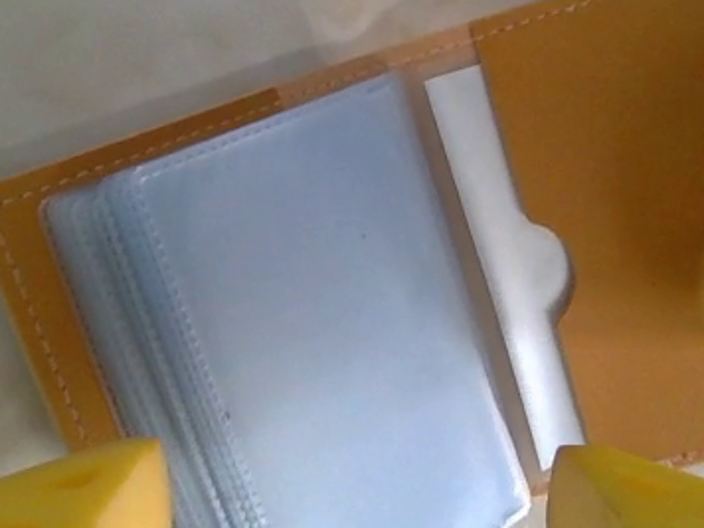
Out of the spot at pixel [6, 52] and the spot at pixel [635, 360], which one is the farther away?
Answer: The spot at pixel [635, 360]
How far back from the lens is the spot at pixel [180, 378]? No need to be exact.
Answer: 127 mm
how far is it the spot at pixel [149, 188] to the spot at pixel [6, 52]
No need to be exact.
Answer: 32 mm
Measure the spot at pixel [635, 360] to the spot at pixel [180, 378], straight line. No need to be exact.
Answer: 94 mm
